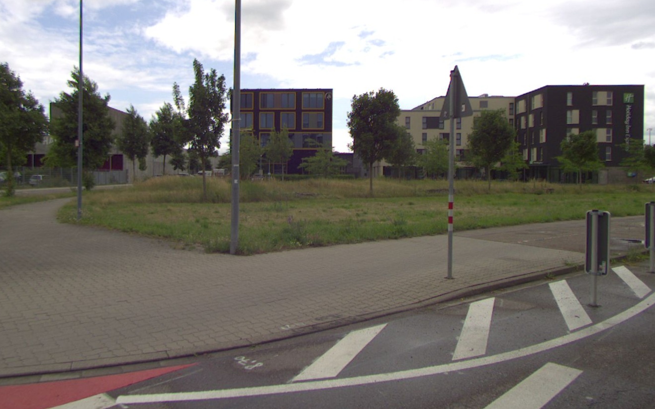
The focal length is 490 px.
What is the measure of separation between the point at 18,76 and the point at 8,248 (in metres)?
20.3

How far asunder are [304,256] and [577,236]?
24.4 feet

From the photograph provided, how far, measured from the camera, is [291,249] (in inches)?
369

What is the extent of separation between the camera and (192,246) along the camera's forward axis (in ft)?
30.9

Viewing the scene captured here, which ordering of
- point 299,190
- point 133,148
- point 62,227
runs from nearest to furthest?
point 62,227
point 299,190
point 133,148

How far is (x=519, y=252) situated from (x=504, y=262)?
148 cm

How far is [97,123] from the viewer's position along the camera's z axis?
116 feet

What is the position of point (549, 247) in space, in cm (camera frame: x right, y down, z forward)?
(439, 82, 1061)

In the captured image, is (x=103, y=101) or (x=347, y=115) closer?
(x=347, y=115)

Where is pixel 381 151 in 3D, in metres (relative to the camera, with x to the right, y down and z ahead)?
(3.50, -3.45, 33.72)

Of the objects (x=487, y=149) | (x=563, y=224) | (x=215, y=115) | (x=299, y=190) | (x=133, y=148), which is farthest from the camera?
(x=133, y=148)

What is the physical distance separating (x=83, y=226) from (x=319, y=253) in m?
7.58

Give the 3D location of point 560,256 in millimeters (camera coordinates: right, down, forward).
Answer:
(4123, 883, 9536)

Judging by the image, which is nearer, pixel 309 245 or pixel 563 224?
pixel 309 245

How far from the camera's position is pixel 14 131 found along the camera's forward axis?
24381 mm

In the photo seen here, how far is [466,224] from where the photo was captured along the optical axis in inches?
549

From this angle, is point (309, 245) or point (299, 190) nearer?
point (309, 245)

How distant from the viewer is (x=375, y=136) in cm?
3239

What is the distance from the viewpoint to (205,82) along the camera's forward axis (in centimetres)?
2503

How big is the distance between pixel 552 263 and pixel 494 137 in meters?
32.3

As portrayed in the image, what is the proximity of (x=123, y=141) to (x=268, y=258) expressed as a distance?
42.4 metres

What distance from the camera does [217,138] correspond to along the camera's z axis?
2475cm

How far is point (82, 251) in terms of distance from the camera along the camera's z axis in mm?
8858
